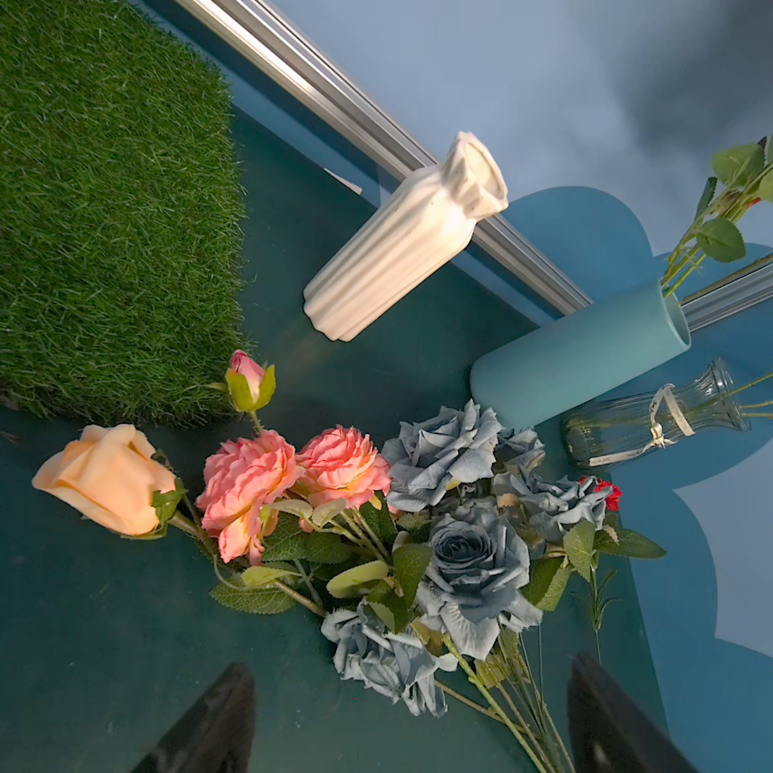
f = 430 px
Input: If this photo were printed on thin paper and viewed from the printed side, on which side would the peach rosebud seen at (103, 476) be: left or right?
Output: left
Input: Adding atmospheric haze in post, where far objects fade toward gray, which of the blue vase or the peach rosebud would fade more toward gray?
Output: the blue vase
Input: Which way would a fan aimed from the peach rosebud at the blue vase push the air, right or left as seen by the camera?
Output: right
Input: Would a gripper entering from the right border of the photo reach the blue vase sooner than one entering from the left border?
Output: yes
